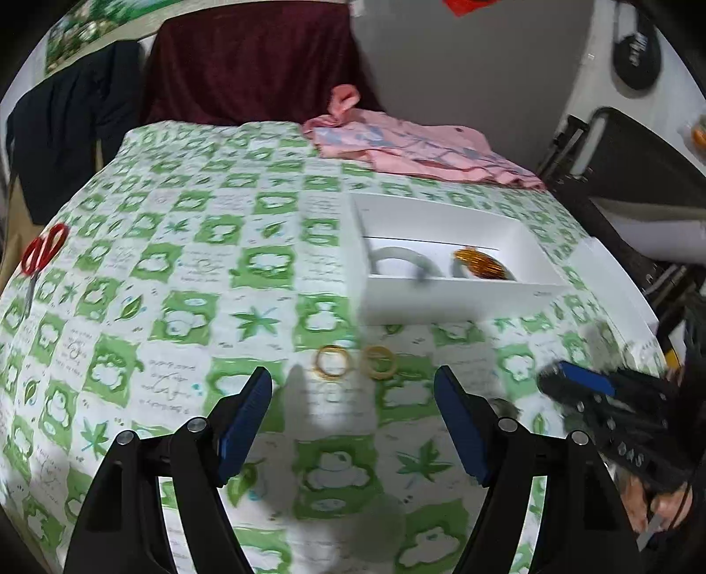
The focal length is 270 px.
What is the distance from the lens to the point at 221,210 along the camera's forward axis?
0.232 metres

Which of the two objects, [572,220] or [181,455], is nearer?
[181,455]

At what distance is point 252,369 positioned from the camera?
142mm

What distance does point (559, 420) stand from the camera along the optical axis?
148 millimetres

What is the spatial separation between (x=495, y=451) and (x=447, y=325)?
0.133 metres

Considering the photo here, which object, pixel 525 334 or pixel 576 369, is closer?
pixel 576 369

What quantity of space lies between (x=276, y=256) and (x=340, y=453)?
0.483 feet

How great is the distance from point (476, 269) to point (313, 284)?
0.473 feet

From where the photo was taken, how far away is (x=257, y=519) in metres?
0.090

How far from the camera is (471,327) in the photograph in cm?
19.4

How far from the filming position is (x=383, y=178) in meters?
0.330

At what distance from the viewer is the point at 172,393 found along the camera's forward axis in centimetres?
12.0

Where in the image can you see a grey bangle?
[404,254]

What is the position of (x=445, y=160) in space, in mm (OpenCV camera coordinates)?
(155, -239, 403)

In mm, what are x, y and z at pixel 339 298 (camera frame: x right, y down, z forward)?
(-10, -2, 189)

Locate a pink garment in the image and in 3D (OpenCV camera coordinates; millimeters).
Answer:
(419, 145), at (116, -277, 419)

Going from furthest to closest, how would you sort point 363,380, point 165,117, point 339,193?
point 165,117
point 339,193
point 363,380

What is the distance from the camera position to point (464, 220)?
0.238 metres

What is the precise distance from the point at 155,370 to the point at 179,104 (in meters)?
0.566
